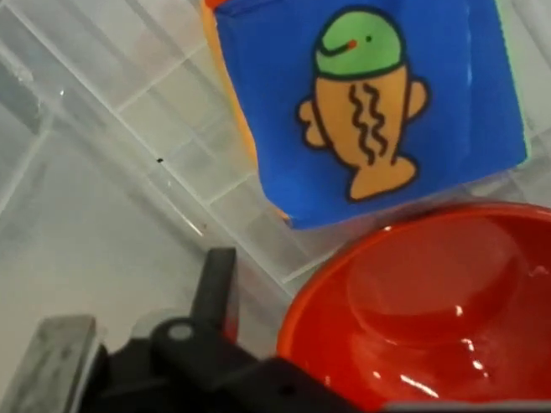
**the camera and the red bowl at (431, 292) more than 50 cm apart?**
No.

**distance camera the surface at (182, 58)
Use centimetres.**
25.1 cm from the camera.

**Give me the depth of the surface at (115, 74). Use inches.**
It's about 10.1 in away.

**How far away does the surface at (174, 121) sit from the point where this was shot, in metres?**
It's 0.265 m away.

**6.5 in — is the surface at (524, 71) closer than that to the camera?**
No.

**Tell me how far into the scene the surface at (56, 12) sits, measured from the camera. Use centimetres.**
Estimated at 24.4 cm.

